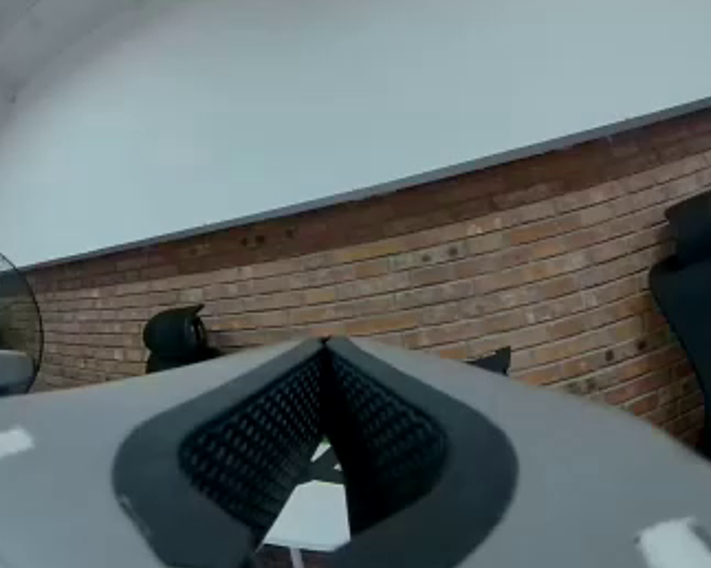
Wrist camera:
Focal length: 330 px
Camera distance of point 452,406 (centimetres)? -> 8.0 centimetres
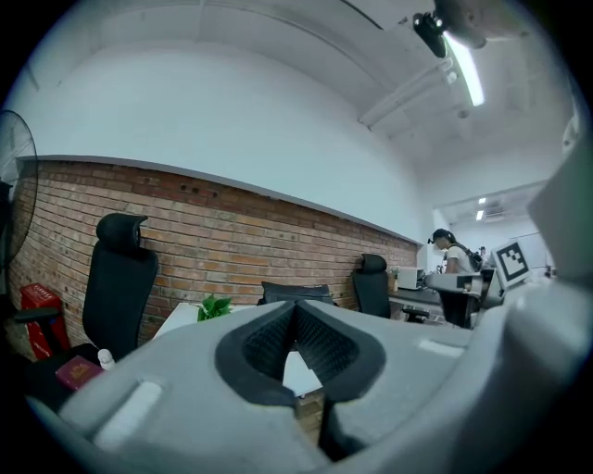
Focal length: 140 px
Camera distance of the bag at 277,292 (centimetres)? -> 53.2 centimetres
